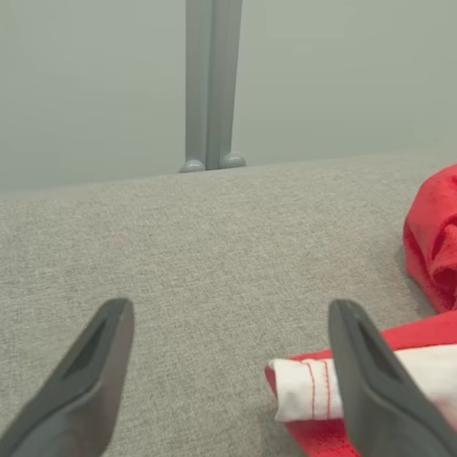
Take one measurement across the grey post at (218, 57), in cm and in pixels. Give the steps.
Physical size ≈ 7.1 cm
Edge pixels: (185, 57), (238, 57)
Apparent size = 238 - 185 = 53 px
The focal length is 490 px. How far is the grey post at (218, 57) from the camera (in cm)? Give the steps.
Depth = focal length * physical size / apparent size = 490 * 7.1 / 53 = 65.6 cm
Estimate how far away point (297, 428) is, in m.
0.172
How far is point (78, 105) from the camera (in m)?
0.595
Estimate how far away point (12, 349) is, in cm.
20.9
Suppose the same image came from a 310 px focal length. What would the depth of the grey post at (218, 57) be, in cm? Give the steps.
Depth = focal length * physical size / apparent size = 310 * 7.1 / 53 = 41.5 cm
